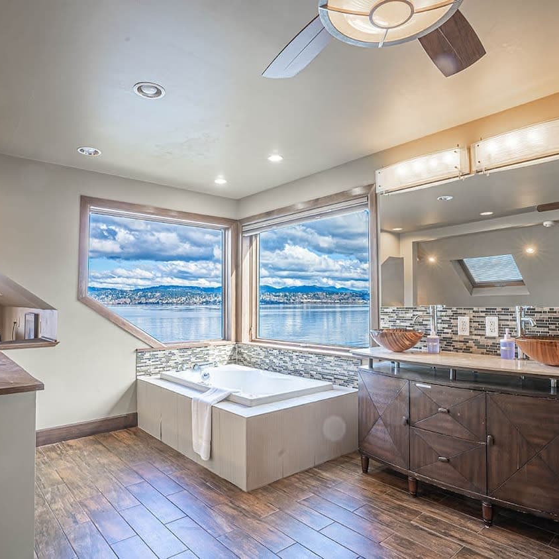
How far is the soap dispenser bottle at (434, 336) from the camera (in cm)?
315.6
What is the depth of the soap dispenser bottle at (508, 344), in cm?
276.0
